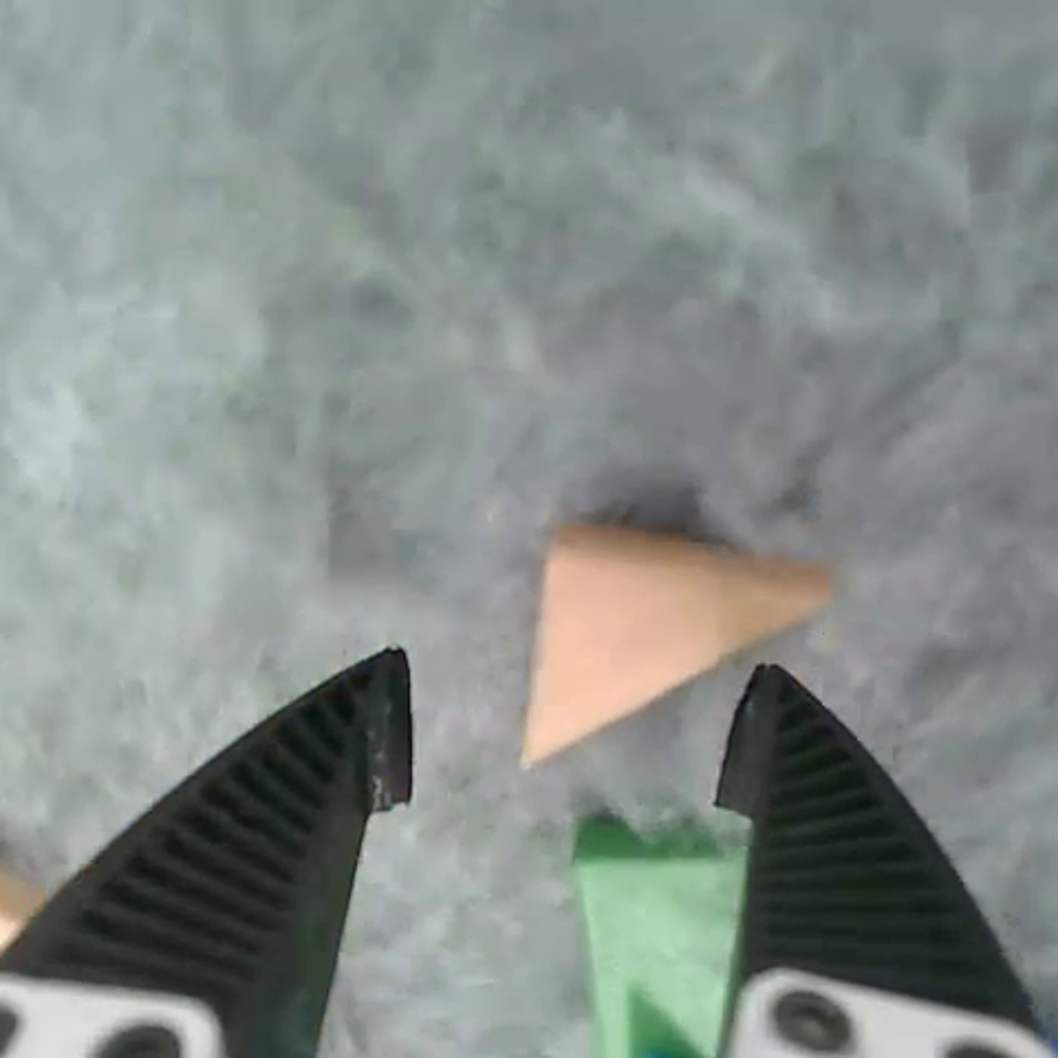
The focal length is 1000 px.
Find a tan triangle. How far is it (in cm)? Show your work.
Pixel: (642, 611)
Edges: (599, 527), (682, 680)
Apparent size = √((682 - 599)² + (680 - 527)²) = 174 px
Real size ≈ 2.2 cm
Depth = focal length · real size / apparent size = 1000 · 2.2 / 174 = 12.6 cm
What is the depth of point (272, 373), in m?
0.133
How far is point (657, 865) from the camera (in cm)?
13.9
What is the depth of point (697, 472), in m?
0.127
